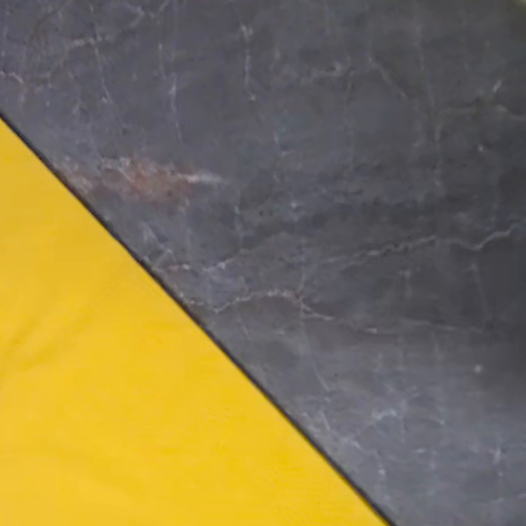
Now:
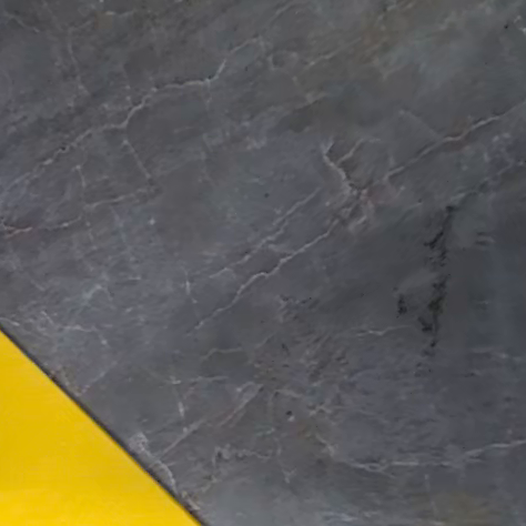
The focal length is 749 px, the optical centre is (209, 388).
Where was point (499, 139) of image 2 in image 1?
out of view
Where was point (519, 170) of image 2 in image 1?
out of view
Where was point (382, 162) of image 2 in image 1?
out of view
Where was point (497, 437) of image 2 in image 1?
out of view
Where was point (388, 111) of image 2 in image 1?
out of view
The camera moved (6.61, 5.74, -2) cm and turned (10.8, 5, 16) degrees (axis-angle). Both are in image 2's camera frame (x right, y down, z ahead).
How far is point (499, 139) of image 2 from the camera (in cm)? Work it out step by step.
In image 1: out of view, so can't triangulate
Depth ≈ 18.0 cm
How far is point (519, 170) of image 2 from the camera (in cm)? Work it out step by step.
In image 1: out of view, so can't triangulate
Depth ≈ 17.8 cm
